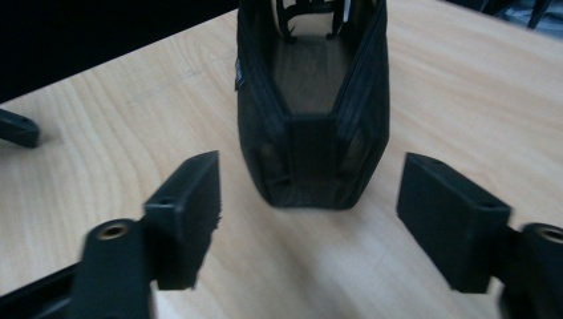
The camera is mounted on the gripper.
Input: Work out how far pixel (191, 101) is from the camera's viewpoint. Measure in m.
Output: 0.242 m.
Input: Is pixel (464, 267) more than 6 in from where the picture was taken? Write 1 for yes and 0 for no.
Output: 0
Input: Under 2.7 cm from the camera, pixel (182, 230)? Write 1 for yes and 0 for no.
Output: 0
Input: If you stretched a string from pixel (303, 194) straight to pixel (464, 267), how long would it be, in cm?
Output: 9.1 cm.
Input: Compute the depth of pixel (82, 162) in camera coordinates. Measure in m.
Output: 0.208 m.
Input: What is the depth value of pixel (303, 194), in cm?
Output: 15.5 cm.
